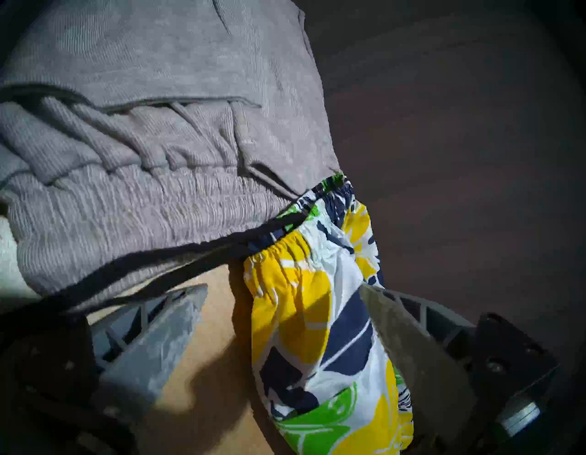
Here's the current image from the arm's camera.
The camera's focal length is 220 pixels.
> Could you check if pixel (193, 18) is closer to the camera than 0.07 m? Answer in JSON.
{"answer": false}
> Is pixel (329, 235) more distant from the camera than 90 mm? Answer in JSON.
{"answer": true}
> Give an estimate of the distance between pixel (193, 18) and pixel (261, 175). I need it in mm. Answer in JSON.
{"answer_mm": 128}
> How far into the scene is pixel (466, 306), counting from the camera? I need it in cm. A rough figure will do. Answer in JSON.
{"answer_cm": 69}
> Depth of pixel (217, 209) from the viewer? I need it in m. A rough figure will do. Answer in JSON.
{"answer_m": 0.12}
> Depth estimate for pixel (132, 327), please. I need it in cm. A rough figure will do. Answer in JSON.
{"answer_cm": 7}
